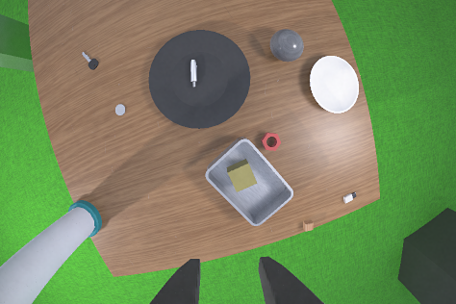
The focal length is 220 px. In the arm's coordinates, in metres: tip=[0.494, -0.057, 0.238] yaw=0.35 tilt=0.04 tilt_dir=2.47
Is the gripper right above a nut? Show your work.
Nut: at (274, 145)
Going straight down, the gripper lands at: (223, 170)
Gap right in the image ≈ 0.096 m
Gap up in the image ≈ 0.048 m
Image right, in the arm's axes = (cos(yaw), sin(yaw)) = (cos(0.35), sin(0.35)) = (0.939, 0.343)
Image up, in the arm's axes = (-sin(yaw), cos(yaw)) = (-0.343, 0.939)
Move = gap right × image right + gap up × image up = 0.096 × (0.939, 0.343) + 0.048 × (-0.343, 0.939) = (0.074, 0.078) m
Target = tip + move = (0.494, -0.057) + (0.074, 0.078) = (0.568, 0.021) m
Length of the move = √(0.074² + 0.078²) = 0.108 m
Lined up (within 0.02 m)? 0.108 ≥ 0.02, so no
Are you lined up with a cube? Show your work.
Cube: at (241, 175)
Going straight down, the gripper lands at: (223, 170)
Gap right in the image ≈ 0.032 m
Gap up in the image ≈ 0.000 m
Image right, in the arm's axes = (cos(yaw), sin(yaw)) = (cos(0.35), sin(0.35)) = (0.939, 0.343)
Image up, in the arm's axes = (-sin(yaw), cos(yaw)) = (-0.343, 0.939)
Move = gap right × image right + gap up × image up = 0.032 × (0.939, 0.343) + 0.000 × (-0.343, 0.939) = (0.030, 0.011) m
Target = tip + move = (0.494, -0.057) + (0.030, 0.011) = (0.524, -0.046) m
Length of the move = √(0.030² + 0.011²) = 0.032 m
Lined up (within 0.02 m)? 0.032 ≥ 0.02, so no
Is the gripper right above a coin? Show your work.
Coin: at (120, 110)
Going straight down, the gripper lands at: (223, 170)
Gap right in the image ≈ -0.203 m
Gap up in the image ≈ 0.124 m
Image right, in the arm's axes = (cos(yaw), sin(yaw)) = (cos(0.35), sin(0.35)) = (0.939, 0.343)
Image up, in the arm's axes = (-sin(yaw), cos(yaw)) = (-0.343, 0.939)
Move = gap right × image right + gap up × image up = -0.203 × (0.939, 0.343) + 0.124 × (-0.343, 0.939) = (-0.233, 0.047) m
Target = tip + move = (0.494, -0.057) + (-0.233, 0.047) = (0.261, -0.010) m
Length of the move = √((-0.233)² + 0.047²) = 0.238 m
Lined up (within 0.02 m)? 0.238 ≥ 0.02, so no
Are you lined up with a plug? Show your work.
Plug: at (193, 72)
Going straight down, the gripper lands at: (223, 170)
Gap right in the image ≈ -0.052 m
Gap up in the image ≈ 0.185 m
Image right, in the arm's axes = (cos(yaw), sin(yaw)) = (cos(0.35), sin(0.35)) = (0.939, 0.343)
Image up, in the arm's axes = (-sin(yaw), cos(yaw)) = (-0.343, 0.939)
Move = gap right × image right + gap up × image up = -0.052 × (0.939, 0.343) + 0.185 × (-0.343, 0.939) = (-0.112, 0.156) m
Target = tip + move = (0.494, -0.057) + (-0.112, 0.156) = (0.382, 0.099) m
Length of the move = √((-0.112)² + 0.156²) = 0.192 m
Lined up (within 0.02 m)? 0.192 ≥ 0.02, so no
